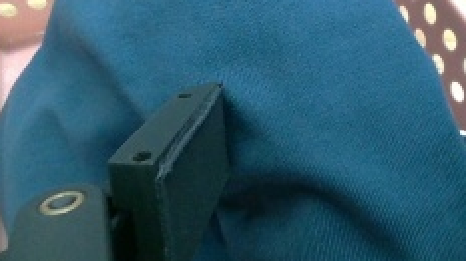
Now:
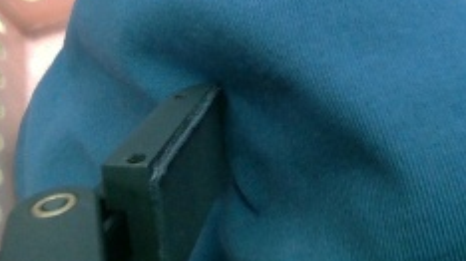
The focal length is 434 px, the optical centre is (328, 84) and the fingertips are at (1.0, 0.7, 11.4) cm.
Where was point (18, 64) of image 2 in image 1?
out of view
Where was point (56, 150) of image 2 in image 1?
[34, 134]
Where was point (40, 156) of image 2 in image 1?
[18, 142]
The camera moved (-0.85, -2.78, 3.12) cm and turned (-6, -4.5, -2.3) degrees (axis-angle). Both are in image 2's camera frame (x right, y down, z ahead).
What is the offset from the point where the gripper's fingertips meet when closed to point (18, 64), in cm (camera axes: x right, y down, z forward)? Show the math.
In image 1: out of view, so can't triangulate
Estimated depth ≈ 20.6 cm
Right of the camera ≈ -14.9 cm
Down from the camera ≈ -0.9 cm
Offset = (right, down, depth) - fingertips = (-14.9, -0.9, 20.6) - (1.0, 0.7, 11.4) = (-15.9, -1.6, 9.2) cm
If I closed now, would that point be between the fingertips? no
